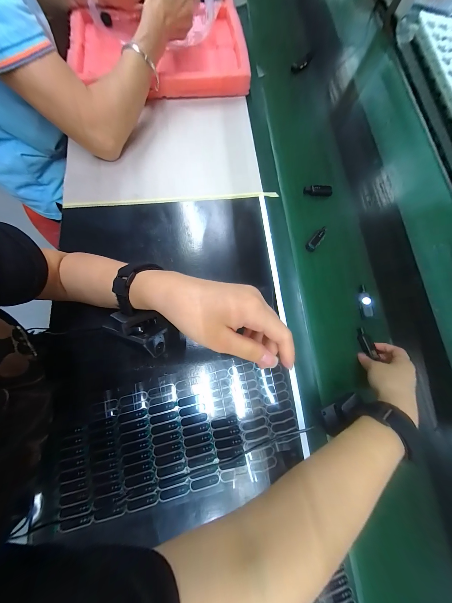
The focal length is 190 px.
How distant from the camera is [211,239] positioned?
13.64 inches

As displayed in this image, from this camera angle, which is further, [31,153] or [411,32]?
[411,32]

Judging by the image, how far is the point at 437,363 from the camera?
0.45m

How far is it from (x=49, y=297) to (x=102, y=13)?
65.9 cm

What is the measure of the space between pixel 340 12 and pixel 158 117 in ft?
3.44

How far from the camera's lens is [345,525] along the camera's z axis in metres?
0.15

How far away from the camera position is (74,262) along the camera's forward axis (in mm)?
238

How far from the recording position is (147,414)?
27.3 centimetres

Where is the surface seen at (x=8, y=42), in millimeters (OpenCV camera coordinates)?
(-263, -313, 232)

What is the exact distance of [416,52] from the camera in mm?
518

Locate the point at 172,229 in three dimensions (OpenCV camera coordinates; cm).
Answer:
(-9.6, -13.1, 34.7)

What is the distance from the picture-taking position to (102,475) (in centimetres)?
25.5

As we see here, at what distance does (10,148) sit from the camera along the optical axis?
40.3 cm

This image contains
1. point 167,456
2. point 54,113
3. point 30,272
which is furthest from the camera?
point 54,113

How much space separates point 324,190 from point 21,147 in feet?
2.10

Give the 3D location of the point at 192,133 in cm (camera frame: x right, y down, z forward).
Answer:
(-7.5, -37.9, 43.2)

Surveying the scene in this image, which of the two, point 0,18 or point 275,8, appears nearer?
point 0,18

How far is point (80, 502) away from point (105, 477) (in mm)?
40

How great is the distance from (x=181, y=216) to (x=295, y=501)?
403mm

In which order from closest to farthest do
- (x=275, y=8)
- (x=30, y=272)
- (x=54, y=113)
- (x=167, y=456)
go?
(x=30, y=272) < (x=167, y=456) < (x=54, y=113) < (x=275, y=8)

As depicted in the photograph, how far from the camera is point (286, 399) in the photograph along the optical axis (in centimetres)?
29.0

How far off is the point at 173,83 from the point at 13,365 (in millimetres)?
551
